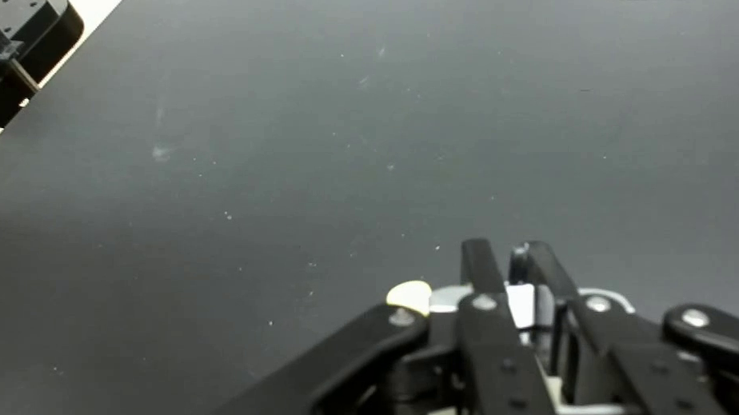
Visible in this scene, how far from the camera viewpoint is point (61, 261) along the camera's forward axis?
0.324 metres

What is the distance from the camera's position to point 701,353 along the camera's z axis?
0.110 meters

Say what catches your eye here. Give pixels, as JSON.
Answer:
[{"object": "cup", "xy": [409, 296]}]

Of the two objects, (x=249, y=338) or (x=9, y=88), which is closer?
(x=249, y=338)

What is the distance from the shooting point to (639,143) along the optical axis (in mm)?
296

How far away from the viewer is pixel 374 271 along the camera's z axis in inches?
11.18

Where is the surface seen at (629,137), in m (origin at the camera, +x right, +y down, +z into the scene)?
(0.136, -0.036, 0.299)

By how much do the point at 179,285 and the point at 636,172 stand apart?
23.6 cm

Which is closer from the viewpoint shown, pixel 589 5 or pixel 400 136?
pixel 400 136

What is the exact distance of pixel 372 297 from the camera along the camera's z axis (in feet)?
0.907

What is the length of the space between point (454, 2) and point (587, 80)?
0.109m

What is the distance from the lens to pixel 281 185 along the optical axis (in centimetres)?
32.5

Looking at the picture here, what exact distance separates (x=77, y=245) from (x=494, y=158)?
230 mm

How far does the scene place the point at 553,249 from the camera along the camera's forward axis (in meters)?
0.272

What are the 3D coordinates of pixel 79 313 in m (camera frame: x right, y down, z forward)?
(-0.145, 0.053, 0.303)

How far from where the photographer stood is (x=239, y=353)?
27.4 centimetres
